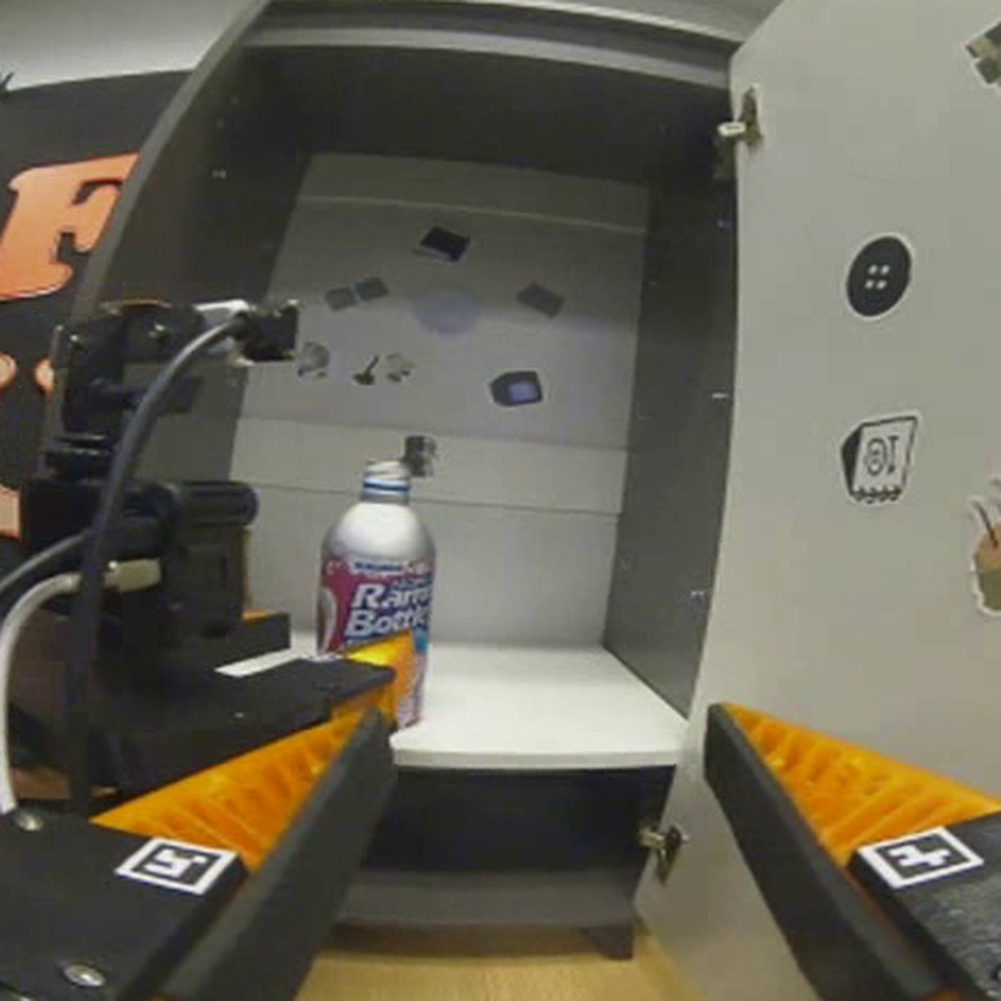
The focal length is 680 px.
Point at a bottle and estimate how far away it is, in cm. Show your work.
Pixel: (377, 541)
Edges: (320, 586), (429, 597)
Size in pixels = √((429 - 320)² + (597 - 586)²) = 110 px
Actual size ≈ 7.0 cm
Depth = focal length · actual size / size in pixels = 680 · 7.0 / 110 = 43.3 cm
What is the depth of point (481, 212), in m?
0.766
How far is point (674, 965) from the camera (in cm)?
33.1
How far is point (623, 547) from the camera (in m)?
0.693
